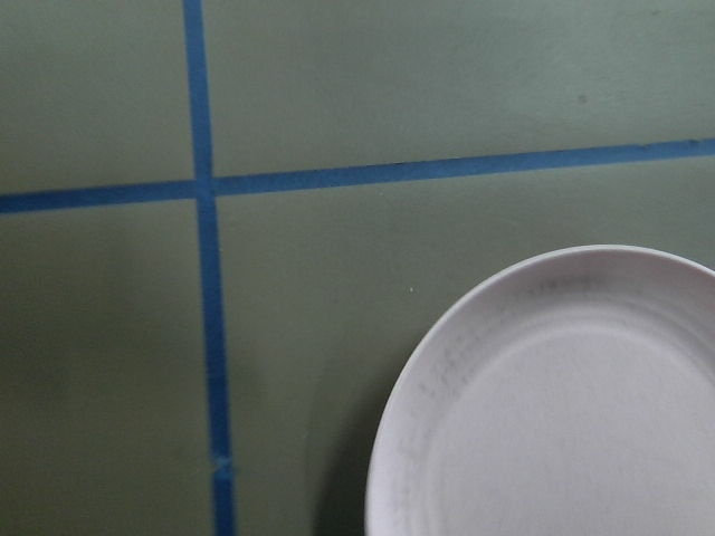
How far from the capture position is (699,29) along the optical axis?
0.290 m

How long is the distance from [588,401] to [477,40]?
7.67 inches

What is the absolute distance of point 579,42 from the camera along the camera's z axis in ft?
0.929

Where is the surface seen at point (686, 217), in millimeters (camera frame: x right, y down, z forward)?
(175, -29, 275)

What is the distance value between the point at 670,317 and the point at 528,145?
110 mm

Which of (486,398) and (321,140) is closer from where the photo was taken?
(486,398)

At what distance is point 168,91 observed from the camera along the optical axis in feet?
0.865

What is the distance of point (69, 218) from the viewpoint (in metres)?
0.252

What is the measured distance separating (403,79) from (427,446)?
0.185m

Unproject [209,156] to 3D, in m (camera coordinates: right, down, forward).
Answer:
(-0.074, -0.057, 0.261)

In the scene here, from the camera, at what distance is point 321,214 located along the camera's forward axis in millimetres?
261

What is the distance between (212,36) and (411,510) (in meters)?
0.252

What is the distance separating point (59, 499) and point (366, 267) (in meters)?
0.178

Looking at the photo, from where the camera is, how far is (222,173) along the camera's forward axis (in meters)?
0.260

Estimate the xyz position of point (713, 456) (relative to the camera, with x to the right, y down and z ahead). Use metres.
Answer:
(0.172, 0.089, 0.249)

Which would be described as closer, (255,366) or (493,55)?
(255,366)

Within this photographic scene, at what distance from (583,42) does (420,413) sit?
0.217 m

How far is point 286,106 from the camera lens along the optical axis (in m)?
0.267

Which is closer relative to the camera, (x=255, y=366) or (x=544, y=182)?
(x=255, y=366)

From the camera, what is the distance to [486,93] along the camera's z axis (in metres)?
0.276

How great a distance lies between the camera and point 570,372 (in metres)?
0.251
